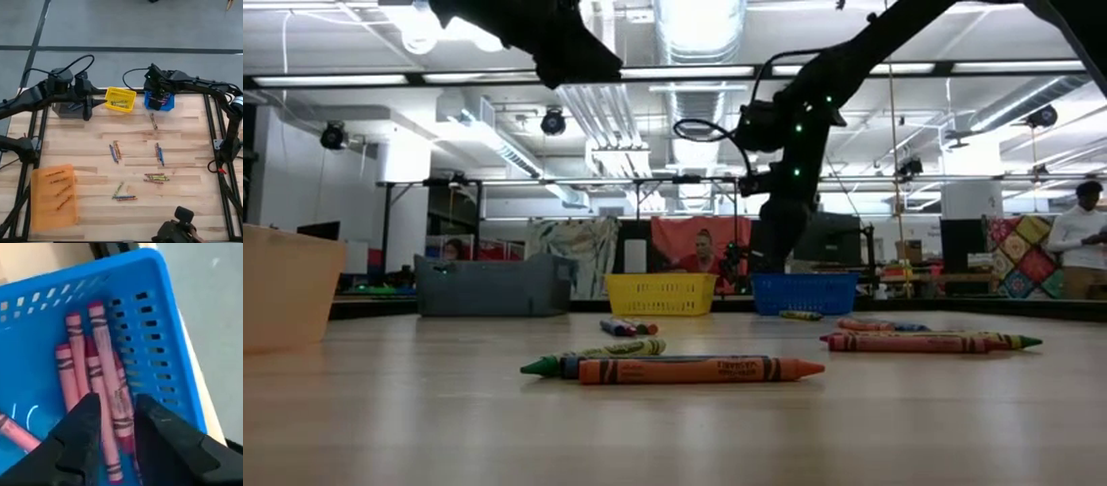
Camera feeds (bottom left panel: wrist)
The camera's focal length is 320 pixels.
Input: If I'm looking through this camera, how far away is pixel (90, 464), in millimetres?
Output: Maybe 65 mm.
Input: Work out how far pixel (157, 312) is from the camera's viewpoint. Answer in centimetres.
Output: Close to 15.2 cm.
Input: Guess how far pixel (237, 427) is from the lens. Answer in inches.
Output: Depth: 54.3 in.
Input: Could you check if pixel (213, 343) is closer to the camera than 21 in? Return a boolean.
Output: false
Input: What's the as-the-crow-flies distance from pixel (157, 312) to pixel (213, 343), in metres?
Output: I get 1.183 m.
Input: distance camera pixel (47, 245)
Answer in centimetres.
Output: That's 17.4 cm.
